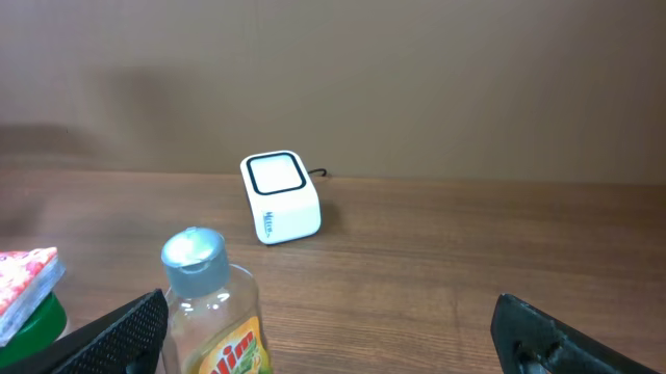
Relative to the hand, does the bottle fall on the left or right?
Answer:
Should be left.
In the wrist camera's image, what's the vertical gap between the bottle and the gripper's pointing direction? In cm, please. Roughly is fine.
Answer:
About 8 centimeters down.
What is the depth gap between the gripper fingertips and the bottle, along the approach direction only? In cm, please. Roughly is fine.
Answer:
6 centimeters or so.
